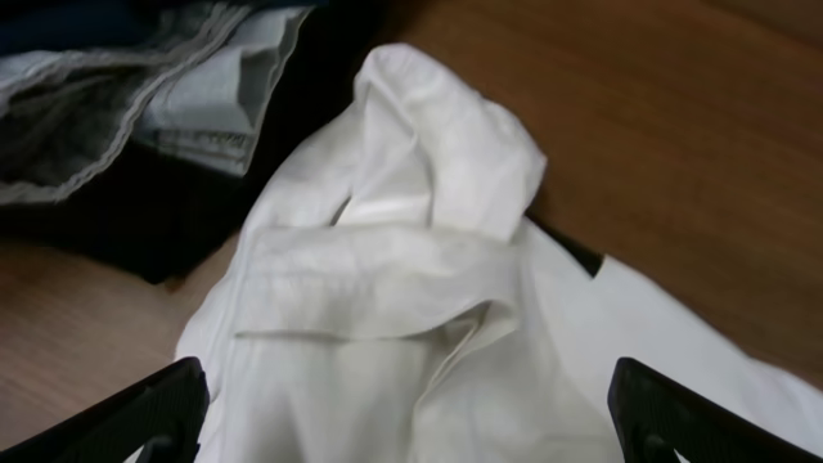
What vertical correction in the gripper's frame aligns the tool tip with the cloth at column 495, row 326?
0.038 m down
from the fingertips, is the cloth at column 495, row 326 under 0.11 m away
yes
